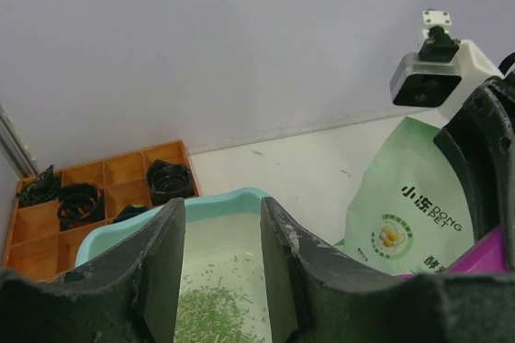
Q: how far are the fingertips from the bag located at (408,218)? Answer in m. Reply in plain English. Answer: The straight-line distance between the gripper tips and the bag located at (408,218) is 0.300 meters.
